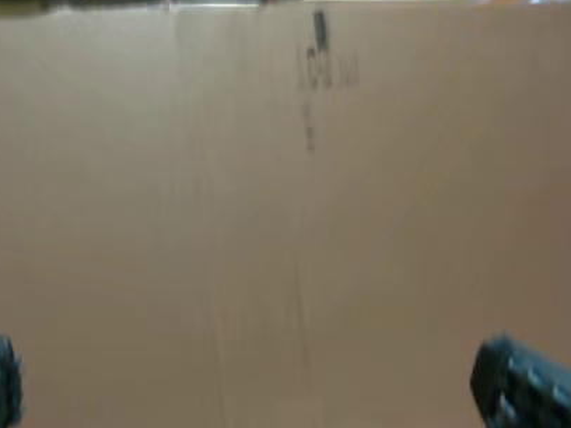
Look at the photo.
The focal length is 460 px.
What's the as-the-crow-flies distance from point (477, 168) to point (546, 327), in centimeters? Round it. The distance is about 33 centimetres.
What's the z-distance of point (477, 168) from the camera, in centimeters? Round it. Close to 87 centimetres.
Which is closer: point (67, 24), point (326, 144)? Point (67, 24) is the nearer one.
